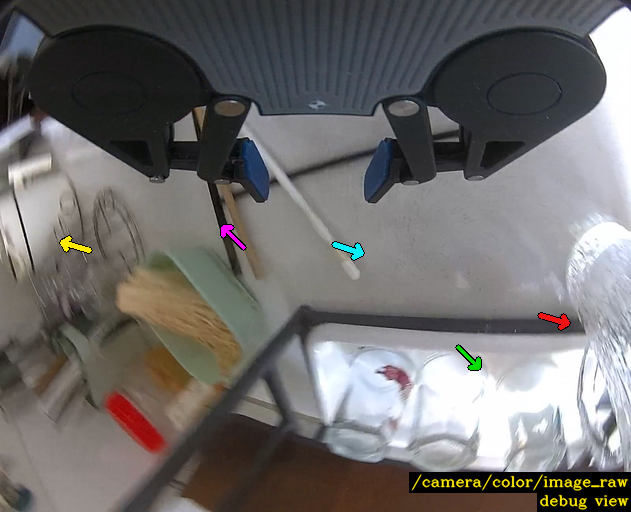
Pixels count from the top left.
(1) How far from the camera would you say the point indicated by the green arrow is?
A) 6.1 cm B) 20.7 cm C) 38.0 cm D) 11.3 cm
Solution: B
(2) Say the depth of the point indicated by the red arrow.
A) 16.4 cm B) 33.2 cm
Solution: A
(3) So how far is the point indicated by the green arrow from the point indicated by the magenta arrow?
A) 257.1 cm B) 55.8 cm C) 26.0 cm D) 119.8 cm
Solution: C
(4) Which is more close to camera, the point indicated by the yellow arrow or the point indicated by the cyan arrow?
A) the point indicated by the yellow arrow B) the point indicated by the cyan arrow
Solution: B
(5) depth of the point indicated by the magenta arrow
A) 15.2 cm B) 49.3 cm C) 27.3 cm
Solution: C
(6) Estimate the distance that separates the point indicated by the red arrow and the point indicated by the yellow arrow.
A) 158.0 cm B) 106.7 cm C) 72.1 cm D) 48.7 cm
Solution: C
